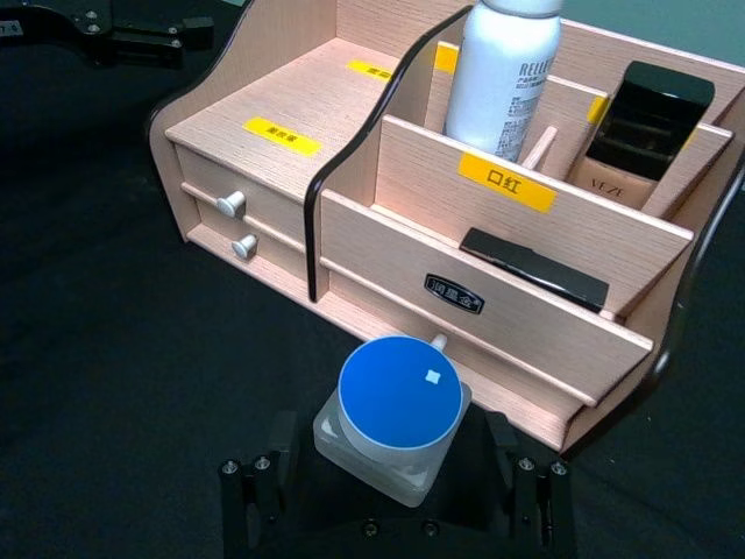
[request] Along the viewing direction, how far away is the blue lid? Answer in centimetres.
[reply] 19.1
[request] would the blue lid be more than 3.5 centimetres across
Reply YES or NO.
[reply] YES
